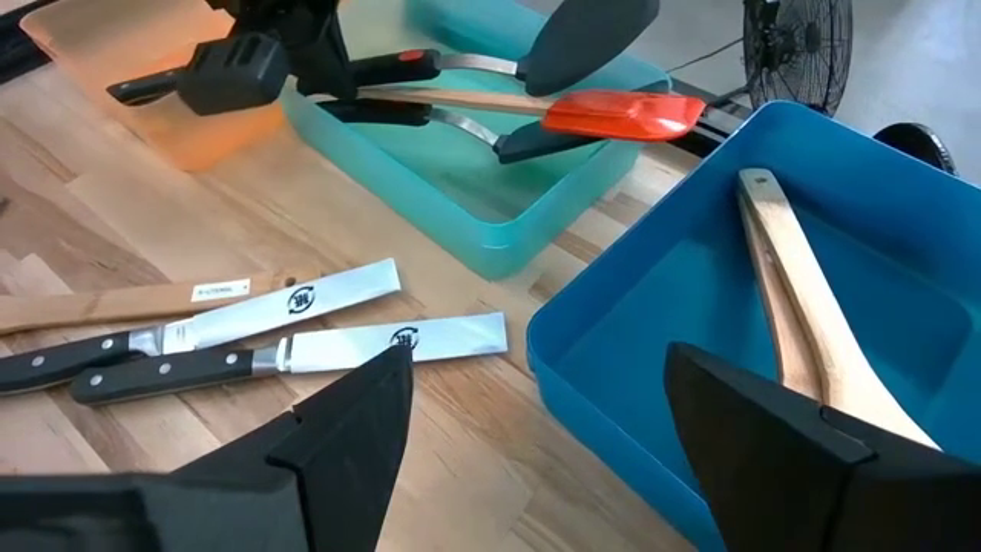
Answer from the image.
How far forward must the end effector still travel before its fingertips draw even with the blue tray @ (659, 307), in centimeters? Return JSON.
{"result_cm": 19.4}

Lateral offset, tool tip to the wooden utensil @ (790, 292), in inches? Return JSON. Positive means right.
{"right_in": 5.6}

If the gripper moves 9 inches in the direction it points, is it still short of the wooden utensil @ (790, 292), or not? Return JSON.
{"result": false}

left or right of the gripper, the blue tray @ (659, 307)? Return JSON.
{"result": "right"}

